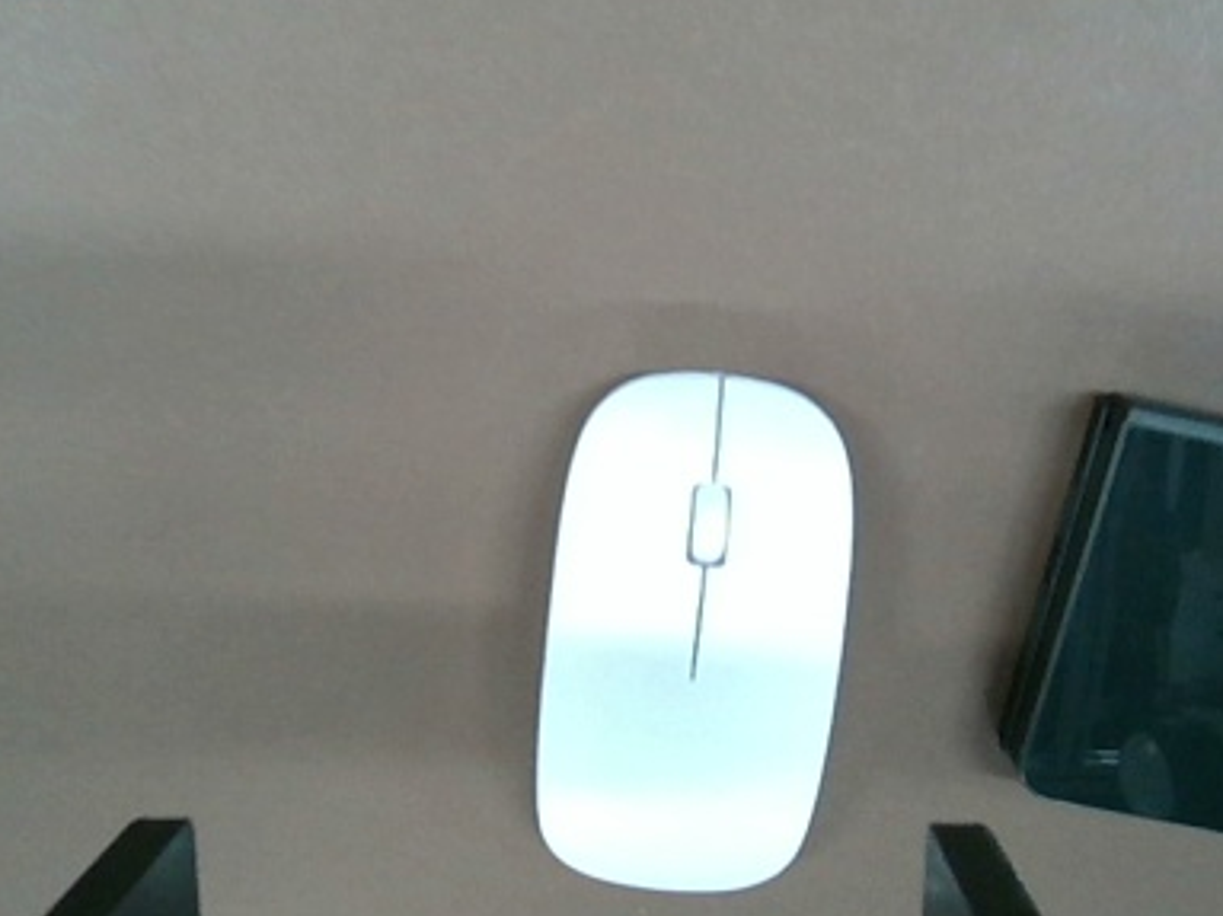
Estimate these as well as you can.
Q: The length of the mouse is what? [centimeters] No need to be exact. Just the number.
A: 11
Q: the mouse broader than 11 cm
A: nope
